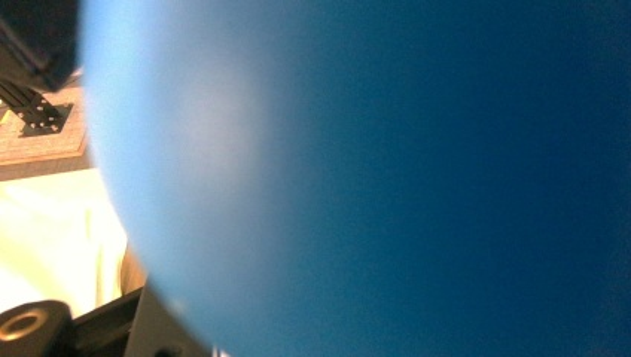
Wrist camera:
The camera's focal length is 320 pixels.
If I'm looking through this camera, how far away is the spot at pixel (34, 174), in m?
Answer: 1.384
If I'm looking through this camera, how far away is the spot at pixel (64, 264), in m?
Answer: 0.330
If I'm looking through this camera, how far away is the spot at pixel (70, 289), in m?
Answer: 0.312
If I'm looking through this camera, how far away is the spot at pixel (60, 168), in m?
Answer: 1.400
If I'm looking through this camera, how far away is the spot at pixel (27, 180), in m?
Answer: 1.344
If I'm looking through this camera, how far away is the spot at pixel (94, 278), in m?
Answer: 0.341
